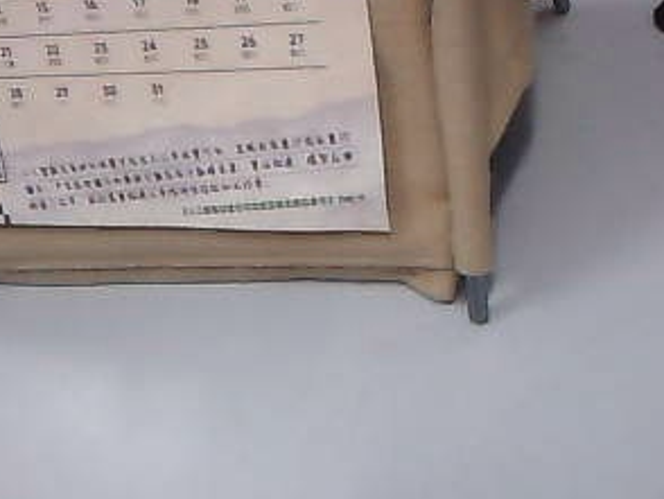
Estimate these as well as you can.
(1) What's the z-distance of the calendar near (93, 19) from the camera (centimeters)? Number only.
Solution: 26.0
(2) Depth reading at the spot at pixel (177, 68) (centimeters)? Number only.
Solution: 25.8
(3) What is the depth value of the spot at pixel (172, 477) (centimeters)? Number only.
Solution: 24.8
